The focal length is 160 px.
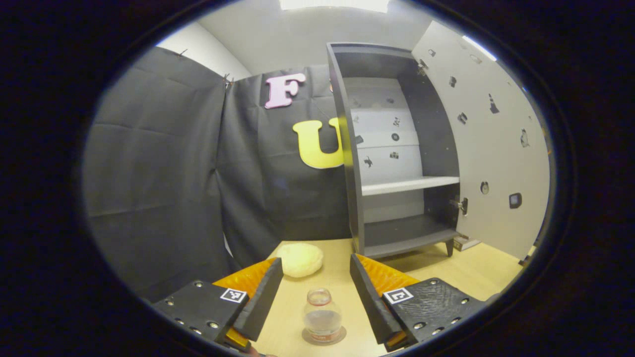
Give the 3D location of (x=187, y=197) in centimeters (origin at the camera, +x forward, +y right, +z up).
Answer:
(61.1, -66.4, -9.4)

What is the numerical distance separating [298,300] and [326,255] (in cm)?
31.1

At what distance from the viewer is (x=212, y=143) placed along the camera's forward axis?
832mm

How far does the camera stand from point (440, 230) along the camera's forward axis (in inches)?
16.06

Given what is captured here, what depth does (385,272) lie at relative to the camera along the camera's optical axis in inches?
4.00

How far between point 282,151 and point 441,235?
0.860m

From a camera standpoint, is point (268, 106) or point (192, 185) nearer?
point (192, 185)

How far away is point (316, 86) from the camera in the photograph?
3.031ft

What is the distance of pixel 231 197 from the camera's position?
849mm

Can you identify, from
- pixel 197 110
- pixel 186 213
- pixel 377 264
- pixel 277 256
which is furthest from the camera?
pixel 197 110

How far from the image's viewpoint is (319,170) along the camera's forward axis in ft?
2.683

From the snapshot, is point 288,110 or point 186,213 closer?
point 186,213

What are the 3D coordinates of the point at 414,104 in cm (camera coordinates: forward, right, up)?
(56.8, 47.2, 41.7)

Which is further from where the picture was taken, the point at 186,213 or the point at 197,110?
the point at 197,110

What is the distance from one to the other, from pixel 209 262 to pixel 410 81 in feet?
4.883

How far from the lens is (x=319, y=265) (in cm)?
48.9

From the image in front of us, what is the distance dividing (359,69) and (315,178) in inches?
26.99

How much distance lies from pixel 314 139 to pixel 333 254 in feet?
2.186

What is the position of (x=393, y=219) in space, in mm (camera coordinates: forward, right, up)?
(626, 342, -196)

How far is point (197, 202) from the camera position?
665 millimetres

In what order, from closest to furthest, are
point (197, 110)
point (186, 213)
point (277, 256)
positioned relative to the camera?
point (277, 256)
point (186, 213)
point (197, 110)

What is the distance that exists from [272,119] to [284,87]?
32.9 cm

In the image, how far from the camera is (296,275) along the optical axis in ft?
1.459
